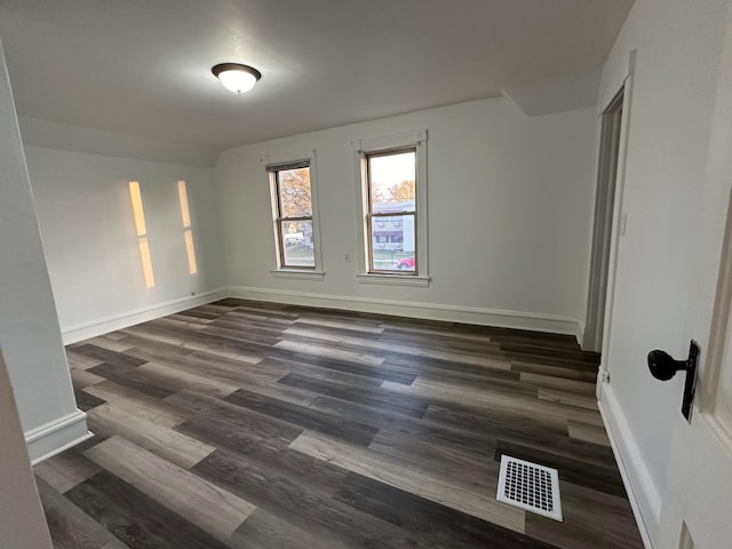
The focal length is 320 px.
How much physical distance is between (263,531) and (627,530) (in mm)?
1541

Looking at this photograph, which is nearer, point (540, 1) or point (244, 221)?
point (540, 1)

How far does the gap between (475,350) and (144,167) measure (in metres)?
4.87

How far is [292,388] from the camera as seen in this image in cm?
254

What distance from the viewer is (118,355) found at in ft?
10.9

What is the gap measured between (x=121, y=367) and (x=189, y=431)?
1.54 meters

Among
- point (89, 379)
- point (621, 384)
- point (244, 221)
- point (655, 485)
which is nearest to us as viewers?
point (655, 485)

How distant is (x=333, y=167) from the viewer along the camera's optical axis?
4.30 meters

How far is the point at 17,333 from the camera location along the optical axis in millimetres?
1766

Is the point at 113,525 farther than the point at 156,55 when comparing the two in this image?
No

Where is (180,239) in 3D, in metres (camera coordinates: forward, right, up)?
(4.89, -2.87, 0.54)

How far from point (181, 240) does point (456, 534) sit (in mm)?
5098

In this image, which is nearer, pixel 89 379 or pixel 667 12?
pixel 667 12

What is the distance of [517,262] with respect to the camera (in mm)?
3475

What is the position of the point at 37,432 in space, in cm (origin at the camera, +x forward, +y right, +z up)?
(186, -193, -93)

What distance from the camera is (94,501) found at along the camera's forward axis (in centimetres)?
157

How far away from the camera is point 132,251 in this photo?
432 cm

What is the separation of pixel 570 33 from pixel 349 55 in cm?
152

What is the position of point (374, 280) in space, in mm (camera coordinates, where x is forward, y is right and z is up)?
(4336, 117, -86)

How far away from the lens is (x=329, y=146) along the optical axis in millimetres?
4277

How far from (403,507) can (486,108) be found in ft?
11.7

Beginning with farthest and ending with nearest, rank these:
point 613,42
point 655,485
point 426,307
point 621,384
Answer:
1. point 426,307
2. point 613,42
3. point 621,384
4. point 655,485

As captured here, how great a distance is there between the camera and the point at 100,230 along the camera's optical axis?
3.98m
